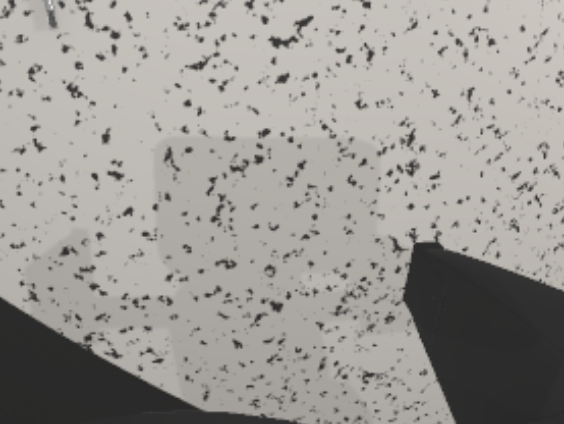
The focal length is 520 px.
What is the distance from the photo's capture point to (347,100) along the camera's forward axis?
0.268 metres

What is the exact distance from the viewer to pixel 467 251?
1.091 ft

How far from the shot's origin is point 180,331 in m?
0.304

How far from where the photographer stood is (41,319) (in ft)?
0.917

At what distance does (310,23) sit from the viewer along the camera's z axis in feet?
0.807

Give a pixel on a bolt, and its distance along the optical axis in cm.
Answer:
[49,7], 20.7 cm

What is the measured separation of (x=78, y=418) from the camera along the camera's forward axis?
1.389m

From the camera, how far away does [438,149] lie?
294 mm

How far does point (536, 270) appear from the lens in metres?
0.360
